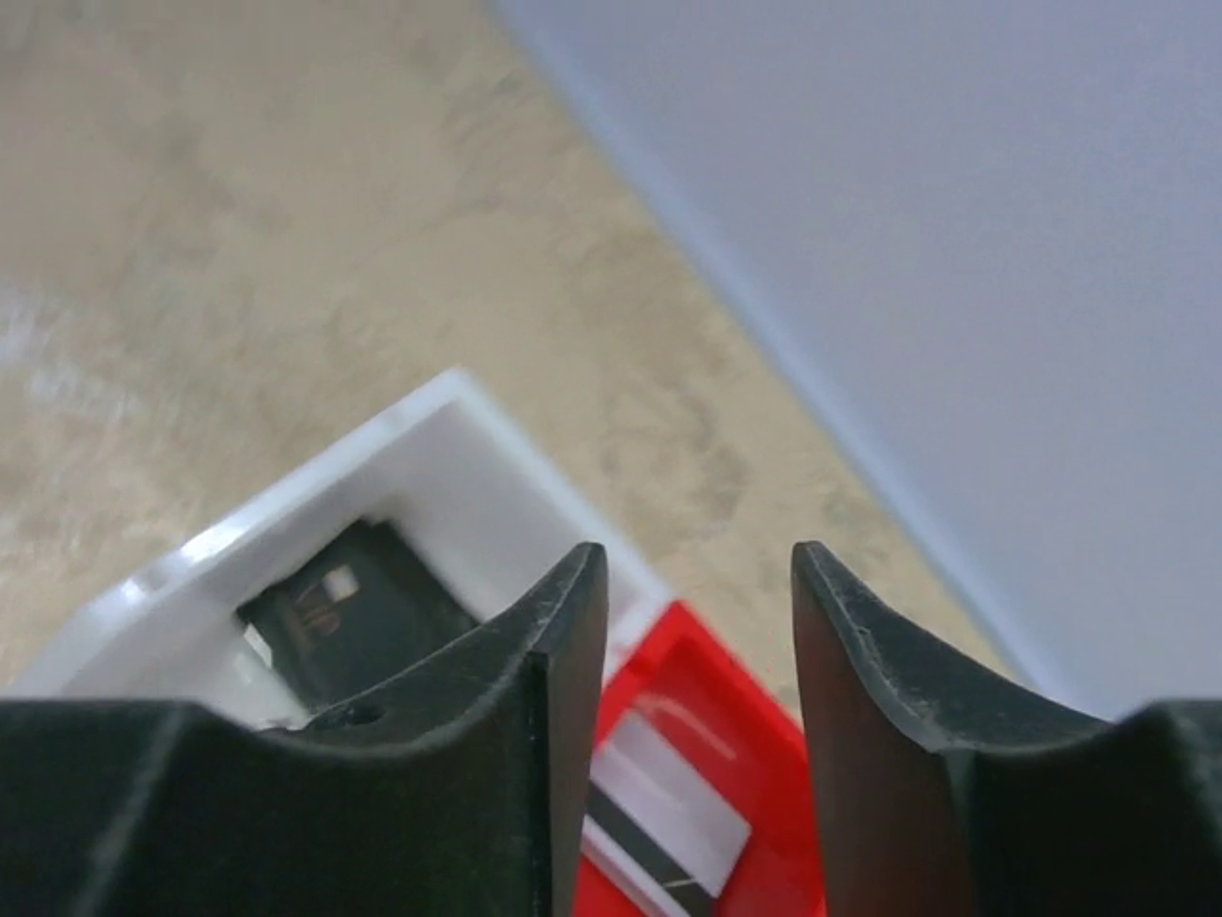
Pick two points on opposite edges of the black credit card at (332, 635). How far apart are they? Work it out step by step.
True size ≈ 6.6 cm
Edges: (279, 675), (425, 566)
Size in pixels = √((425 − 279)² + (675 − 566)²) = 182 px
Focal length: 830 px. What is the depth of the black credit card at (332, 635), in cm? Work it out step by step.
Distance from the camera = focal length × true size ÷ size in pixels = 830 × 6.6 ÷ 182 = 30.1 cm
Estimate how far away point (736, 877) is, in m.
0.347
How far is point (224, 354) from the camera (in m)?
0.338
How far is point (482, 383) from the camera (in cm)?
40.7
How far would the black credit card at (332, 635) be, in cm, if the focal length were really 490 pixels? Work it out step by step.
Distance from the camera = focal length × true size ÷ size in pixels = 490 × 6.6 ÷ 182 = 17.8 cm
